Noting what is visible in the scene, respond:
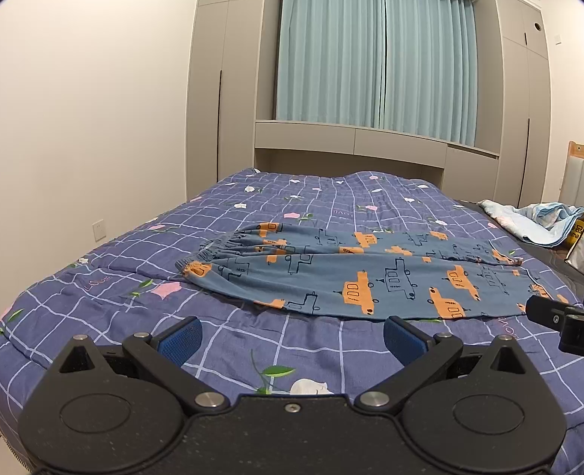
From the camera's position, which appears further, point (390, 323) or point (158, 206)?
point (158, 206)

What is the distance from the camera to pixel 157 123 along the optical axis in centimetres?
157.9

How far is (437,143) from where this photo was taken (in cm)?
171.5

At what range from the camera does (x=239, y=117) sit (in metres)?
1.855

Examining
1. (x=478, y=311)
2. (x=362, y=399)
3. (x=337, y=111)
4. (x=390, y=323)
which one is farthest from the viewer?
(x=337, y=111)

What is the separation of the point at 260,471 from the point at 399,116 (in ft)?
8.128

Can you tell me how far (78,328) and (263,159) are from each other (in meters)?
1.943

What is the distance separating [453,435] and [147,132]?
1.869 metres

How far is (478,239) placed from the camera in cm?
63.6

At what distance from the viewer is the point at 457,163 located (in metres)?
1.730

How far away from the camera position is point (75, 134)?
0.959 meters

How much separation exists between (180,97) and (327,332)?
2028mm

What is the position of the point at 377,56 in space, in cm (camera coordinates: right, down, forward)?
(71.5, -153.6, 194.6)

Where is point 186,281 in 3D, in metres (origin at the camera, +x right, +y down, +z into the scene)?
(-0.155, 0.063, 0.389)

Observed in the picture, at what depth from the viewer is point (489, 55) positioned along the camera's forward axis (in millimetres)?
1546

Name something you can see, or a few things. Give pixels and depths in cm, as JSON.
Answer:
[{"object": "purple grid-checked quilt", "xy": [101, 292], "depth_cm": 33.3}, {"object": "wall socket", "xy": [99, 231], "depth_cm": 121.7}]

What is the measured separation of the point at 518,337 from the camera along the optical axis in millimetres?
264

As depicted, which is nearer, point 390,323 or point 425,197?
point 390,323
